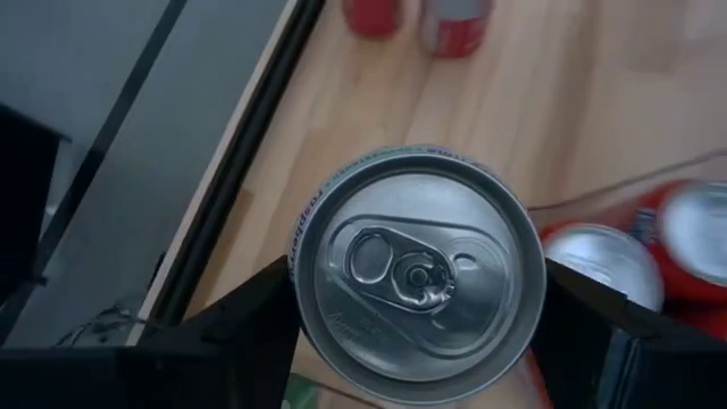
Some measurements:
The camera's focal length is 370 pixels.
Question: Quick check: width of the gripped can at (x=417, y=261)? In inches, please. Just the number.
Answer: 2.3

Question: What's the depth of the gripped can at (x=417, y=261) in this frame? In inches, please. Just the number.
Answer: 3.3

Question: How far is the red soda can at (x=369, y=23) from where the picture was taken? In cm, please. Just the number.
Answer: 34.3

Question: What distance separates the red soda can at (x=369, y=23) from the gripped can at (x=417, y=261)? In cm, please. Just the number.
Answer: 31.8

